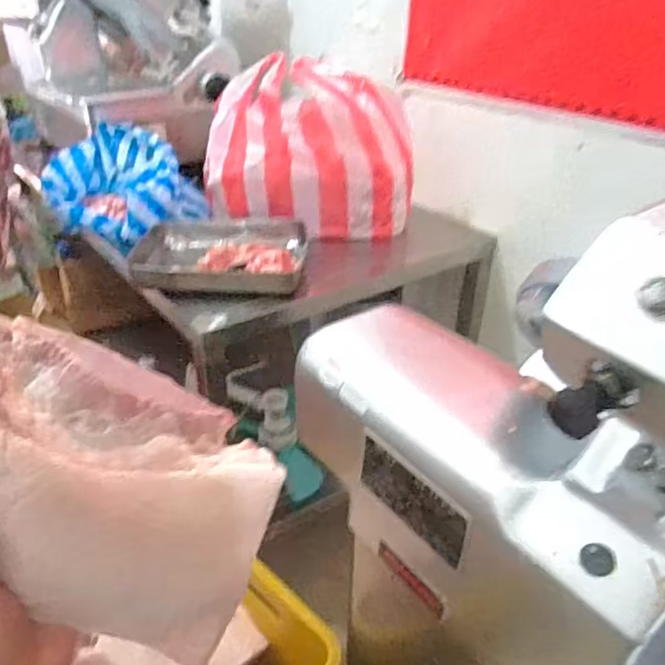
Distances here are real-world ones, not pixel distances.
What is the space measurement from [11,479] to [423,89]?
1184 mm

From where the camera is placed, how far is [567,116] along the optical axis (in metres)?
1.07

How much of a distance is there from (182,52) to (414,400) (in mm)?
1329

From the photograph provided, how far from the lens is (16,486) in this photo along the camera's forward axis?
302 millimetres

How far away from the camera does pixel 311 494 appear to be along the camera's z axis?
117.4 centimetres

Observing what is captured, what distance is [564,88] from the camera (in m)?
1.07

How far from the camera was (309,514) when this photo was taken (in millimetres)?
1175

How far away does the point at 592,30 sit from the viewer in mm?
1001

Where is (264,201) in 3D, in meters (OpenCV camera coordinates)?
(-0.137, -0.255, 1.170)

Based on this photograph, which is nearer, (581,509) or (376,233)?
(581,509)

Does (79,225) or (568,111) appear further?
(79,225)

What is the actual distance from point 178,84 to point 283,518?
108.1cm

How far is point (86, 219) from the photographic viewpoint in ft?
3.90

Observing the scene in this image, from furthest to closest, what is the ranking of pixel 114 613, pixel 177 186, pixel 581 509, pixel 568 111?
pixel 177 186 → pixel 568 111 → pixel 581 509 → pixel 114 613

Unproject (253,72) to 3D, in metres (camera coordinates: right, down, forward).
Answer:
(-0.162, -0.519, 1.211)

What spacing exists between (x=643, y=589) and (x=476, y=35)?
108.8 centimetres

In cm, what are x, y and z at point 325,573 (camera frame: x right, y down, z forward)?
(-1.6, 48.4, 116.3)

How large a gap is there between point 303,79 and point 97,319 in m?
1.20

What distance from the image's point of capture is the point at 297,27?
65.29 inches

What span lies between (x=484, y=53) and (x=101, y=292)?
137.9cm

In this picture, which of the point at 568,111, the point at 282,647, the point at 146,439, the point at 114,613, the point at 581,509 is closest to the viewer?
the point at 146,439

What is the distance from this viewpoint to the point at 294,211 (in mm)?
1179
